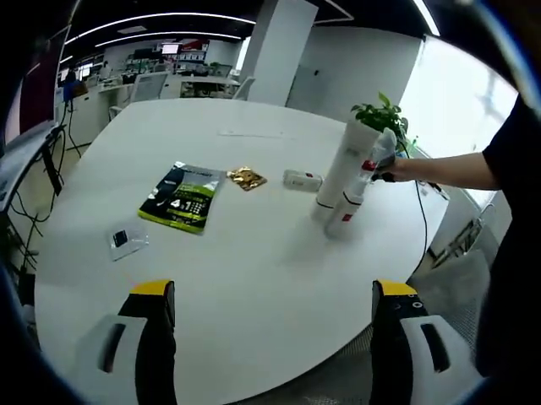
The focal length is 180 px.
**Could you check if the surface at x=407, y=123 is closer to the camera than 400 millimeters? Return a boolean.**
false

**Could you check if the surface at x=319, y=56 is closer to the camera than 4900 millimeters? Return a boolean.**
true

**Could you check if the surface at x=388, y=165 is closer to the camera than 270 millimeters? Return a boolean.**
false

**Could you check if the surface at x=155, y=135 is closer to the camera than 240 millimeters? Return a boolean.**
false

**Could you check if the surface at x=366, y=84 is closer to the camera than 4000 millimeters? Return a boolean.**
true

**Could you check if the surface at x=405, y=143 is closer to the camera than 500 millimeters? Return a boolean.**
false

